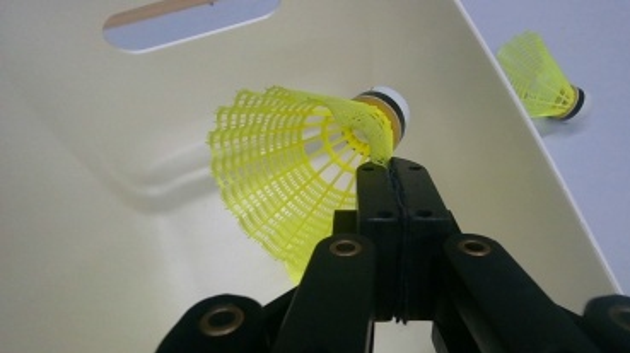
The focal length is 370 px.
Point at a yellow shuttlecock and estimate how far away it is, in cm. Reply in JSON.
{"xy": [552, 98], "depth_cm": 26.2}
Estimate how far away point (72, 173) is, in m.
0.208
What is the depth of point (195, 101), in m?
0.226
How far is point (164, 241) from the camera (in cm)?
23.8
